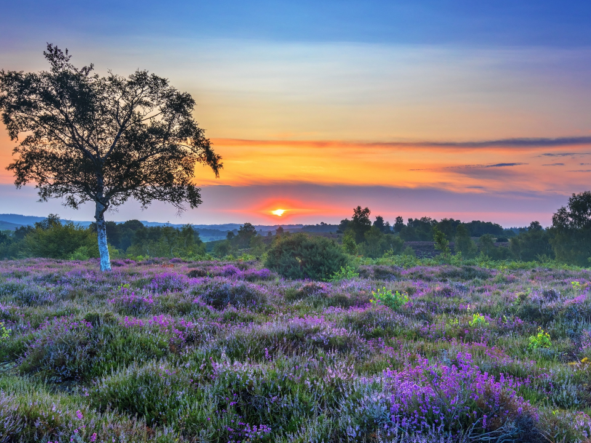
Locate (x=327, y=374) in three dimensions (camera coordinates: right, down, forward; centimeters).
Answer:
(40, 187, 432)

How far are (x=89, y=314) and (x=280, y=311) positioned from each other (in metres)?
4.00

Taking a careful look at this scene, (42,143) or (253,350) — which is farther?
(42,143)

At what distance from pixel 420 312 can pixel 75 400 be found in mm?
6927

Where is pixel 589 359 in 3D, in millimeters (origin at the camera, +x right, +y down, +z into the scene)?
(4592, 2163, 5177)

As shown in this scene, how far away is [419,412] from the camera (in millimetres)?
3257

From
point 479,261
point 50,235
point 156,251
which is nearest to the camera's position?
point 479,261

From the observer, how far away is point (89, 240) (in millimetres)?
44154

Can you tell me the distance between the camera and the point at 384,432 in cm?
298

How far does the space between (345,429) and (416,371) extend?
1411 millimetres

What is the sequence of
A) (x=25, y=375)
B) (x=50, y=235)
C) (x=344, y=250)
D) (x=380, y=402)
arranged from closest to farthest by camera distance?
(x=380, y=402) → (x=25, y=375) → (x=344, y=250) → (x=50, y=235)

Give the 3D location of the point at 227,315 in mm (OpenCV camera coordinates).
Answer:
(-1495, 2123, 8106)

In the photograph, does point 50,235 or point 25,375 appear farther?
point 50,235

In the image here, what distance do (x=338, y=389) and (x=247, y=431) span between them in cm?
110

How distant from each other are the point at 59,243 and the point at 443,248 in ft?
137

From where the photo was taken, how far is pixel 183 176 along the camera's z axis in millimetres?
20614

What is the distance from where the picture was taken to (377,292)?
10.7 m

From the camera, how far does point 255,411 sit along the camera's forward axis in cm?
382

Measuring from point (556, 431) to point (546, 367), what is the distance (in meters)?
2.24

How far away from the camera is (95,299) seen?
9610 millimetres

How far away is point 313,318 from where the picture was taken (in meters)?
7.23

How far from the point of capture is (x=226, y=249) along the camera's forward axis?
76.2m

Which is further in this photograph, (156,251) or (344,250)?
(156,251)
